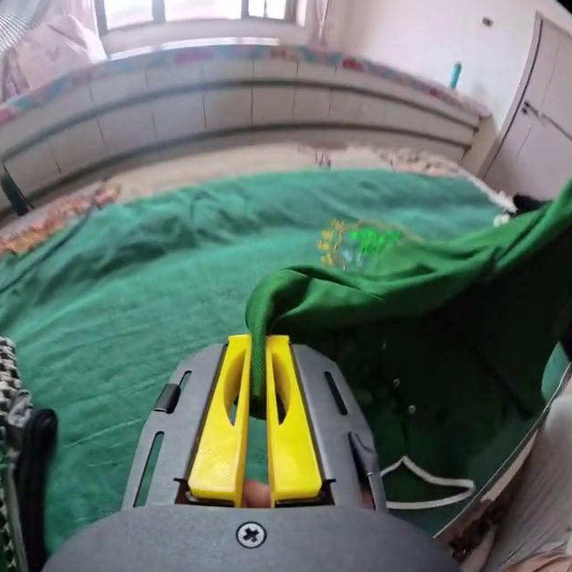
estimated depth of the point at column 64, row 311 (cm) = 39.3
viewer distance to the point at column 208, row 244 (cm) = 54.0
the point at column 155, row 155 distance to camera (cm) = 115.2
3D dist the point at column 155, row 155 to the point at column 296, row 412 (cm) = 146.5
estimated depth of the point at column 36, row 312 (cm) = 38.4
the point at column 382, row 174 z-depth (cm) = 84.0
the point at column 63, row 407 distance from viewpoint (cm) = 27.5
